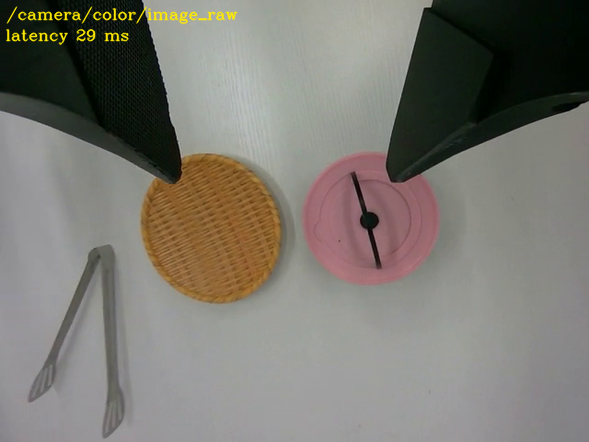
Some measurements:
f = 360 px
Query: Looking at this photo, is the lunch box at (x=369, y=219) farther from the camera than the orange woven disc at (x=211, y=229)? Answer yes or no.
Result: no
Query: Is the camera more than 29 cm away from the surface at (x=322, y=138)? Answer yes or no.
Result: yes
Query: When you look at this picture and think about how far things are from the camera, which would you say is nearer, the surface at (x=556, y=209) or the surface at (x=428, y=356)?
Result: the surface at (x=556, y=209)
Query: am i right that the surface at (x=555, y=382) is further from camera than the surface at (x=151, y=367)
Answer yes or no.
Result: no
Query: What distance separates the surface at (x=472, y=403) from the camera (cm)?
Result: 40.3 cm
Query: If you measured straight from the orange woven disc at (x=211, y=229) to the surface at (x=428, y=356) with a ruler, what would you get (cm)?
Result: 29.1 cm
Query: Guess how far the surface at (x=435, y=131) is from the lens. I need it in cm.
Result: 10.6 cm
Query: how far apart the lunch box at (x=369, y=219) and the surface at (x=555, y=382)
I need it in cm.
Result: 26.9 cm
